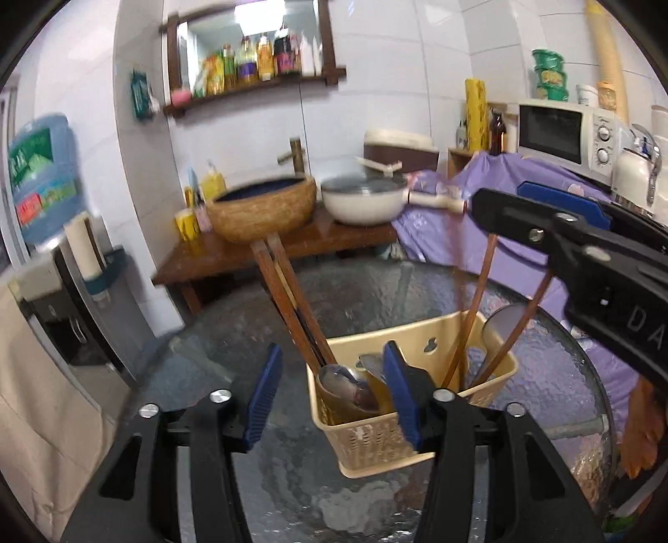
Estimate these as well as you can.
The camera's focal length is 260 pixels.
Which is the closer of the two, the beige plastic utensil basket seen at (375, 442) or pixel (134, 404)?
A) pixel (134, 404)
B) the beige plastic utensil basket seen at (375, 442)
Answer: B
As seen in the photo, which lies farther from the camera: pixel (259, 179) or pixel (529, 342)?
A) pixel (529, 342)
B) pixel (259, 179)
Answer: B
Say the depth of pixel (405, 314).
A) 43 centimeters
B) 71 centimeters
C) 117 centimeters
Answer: A
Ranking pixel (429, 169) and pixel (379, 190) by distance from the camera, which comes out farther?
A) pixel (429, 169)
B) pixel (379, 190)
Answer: A
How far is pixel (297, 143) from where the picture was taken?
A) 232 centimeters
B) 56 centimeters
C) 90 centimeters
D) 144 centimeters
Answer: C
